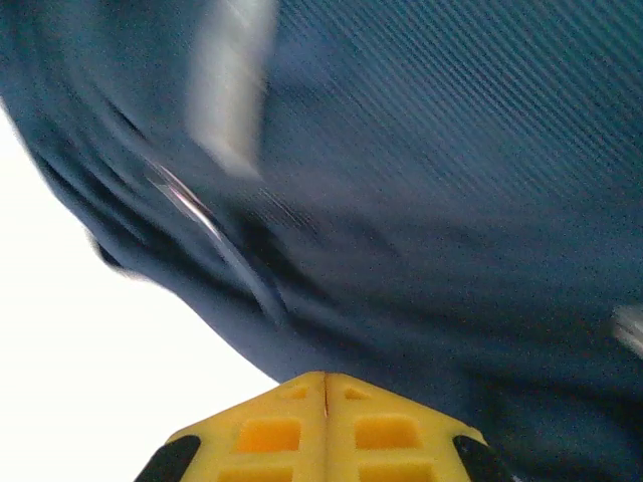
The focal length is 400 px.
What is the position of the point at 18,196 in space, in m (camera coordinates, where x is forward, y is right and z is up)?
(0.182, -0.142, 0.023)

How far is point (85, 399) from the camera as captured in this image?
172 mm

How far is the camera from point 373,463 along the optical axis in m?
0.058

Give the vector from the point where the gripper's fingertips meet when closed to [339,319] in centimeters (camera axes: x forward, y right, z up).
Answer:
(2.2, 0.4, 1.4)

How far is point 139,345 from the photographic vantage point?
16.8 cm

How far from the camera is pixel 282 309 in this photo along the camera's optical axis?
4.79 inches

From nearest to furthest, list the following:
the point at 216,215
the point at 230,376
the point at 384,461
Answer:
1. the point at 384,461
2. the point at 216,215
3. the point at 230,376

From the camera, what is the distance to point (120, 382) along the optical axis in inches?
6.66

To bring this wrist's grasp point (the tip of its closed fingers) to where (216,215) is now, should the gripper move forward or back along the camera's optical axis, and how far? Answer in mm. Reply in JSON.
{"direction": "forward", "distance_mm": 26}

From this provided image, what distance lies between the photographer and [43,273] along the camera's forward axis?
0.178 meters

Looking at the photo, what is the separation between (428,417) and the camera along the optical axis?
0.069 meters

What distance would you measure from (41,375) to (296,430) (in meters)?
0.165

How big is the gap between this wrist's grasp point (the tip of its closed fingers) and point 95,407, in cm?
13.1

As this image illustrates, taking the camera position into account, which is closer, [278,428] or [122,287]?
[278,428]

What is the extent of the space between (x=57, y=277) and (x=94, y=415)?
0.207ft

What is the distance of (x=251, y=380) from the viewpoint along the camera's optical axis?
0.159m

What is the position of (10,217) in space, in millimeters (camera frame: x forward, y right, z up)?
(183, -145, 13)

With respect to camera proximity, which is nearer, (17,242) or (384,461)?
(384,461)

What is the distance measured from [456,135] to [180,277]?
0.352 ft

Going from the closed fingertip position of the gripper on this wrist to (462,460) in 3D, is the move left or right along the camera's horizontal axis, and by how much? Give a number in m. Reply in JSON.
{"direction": "right", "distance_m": 0.020}

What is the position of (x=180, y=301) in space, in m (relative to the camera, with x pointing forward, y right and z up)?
(0.166, -0.059, -0.024)

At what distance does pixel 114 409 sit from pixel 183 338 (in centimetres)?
4.5

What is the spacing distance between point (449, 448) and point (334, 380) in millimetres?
30

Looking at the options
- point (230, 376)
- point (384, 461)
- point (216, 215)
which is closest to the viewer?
point (384, 461)

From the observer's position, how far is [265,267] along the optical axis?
0.390 ft

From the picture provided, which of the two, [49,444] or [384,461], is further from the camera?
[49,444]
